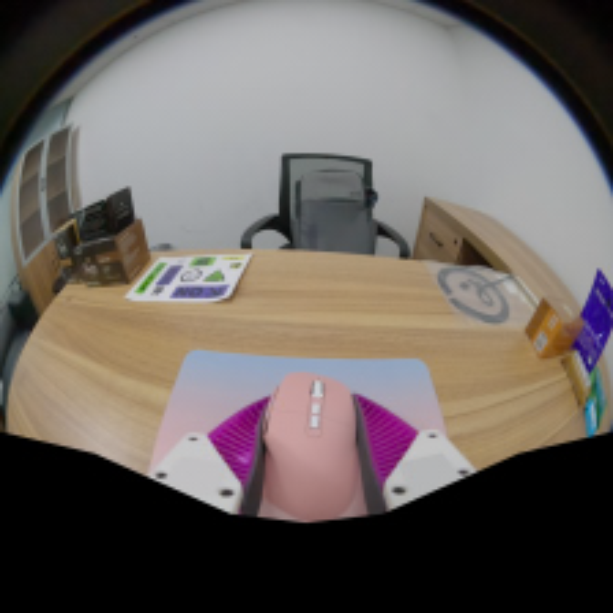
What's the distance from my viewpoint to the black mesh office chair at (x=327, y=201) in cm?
90.3

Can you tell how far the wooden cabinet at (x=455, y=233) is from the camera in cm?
76.0

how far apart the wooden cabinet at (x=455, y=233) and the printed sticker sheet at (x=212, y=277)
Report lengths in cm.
85.7

